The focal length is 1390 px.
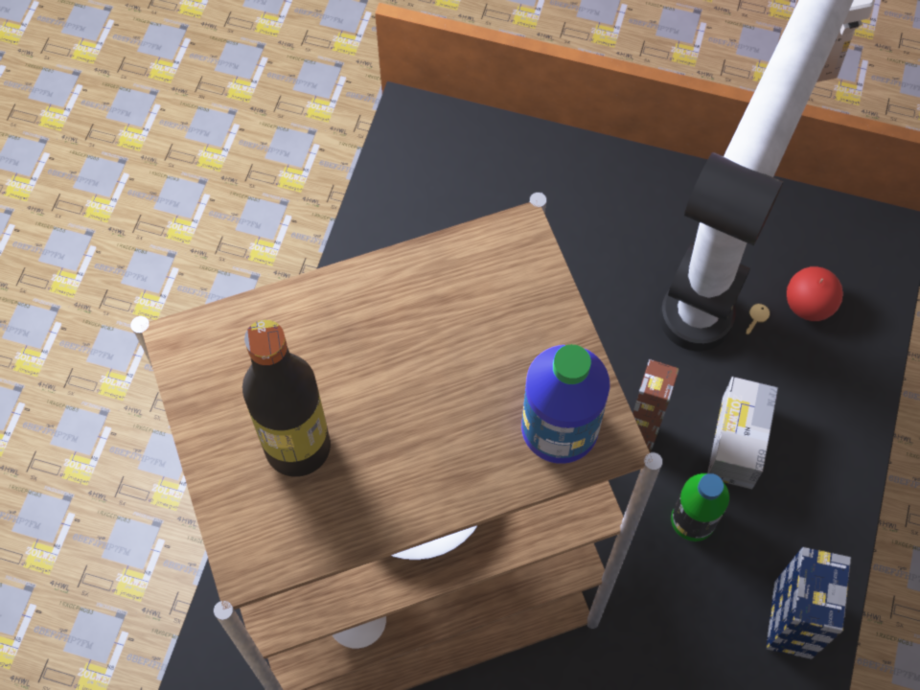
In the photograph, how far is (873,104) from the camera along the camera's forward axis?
2986 mm

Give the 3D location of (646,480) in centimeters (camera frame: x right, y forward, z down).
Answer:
(17.0, 126.8, 12.4)

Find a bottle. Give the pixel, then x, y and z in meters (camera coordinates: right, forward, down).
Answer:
(564, 402), at (0.086, 1.140, 0.048)

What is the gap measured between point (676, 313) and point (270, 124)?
1304mm

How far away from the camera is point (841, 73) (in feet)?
9.906

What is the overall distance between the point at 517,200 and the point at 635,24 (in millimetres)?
1156

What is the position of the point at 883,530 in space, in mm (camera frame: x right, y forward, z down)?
(791, 2594, 346)

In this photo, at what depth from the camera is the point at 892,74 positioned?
3019 millimetres

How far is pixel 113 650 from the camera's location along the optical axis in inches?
98.44

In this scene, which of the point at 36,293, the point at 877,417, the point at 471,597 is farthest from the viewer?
the point at 36,293

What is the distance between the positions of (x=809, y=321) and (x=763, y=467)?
0.908 feet

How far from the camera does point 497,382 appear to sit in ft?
4.180

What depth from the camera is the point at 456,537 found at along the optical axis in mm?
1408

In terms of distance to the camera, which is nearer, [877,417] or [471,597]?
[471,597]

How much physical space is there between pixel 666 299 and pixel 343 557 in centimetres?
89.1

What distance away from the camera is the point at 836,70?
207.4 centimetres

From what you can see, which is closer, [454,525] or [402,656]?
[454,525]

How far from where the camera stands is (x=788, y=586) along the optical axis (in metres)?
1.729
